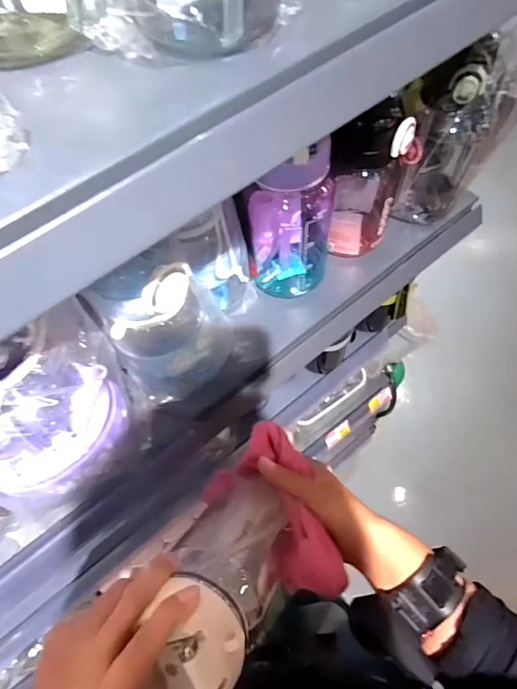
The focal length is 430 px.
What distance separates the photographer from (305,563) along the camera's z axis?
34.2 cm

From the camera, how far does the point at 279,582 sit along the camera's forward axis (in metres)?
0.336

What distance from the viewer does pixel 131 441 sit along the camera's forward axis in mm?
413

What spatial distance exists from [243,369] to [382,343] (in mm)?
408

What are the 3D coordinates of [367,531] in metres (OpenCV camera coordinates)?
(0.089, 0.154, 0.350)

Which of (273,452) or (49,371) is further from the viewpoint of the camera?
(273,452)

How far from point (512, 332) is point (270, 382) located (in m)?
1.974

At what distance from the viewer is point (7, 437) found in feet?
1.041

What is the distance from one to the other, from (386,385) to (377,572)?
699mm

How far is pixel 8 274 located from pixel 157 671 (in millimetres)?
215

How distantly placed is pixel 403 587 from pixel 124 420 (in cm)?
26.6

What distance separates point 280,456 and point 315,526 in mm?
63

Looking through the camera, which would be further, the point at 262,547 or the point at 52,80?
the point at 262,547

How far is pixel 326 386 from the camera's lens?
80.0 centimetres

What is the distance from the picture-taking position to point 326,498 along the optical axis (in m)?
0.361

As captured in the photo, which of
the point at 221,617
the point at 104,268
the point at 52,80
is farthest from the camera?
the point at 221,617

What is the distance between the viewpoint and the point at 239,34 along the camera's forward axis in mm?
209

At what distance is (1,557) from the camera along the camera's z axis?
1.274 ft

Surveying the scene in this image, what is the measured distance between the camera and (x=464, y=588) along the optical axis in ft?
1.117

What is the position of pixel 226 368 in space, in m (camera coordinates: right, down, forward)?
(-0.035, 0.026, 0.468)

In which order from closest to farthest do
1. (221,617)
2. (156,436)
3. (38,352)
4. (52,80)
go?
(52,80), (221,617), (38,352), (156,436)

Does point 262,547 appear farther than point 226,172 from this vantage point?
Yes

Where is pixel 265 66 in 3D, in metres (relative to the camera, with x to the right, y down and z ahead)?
(0.003, -0.132, 0.203)
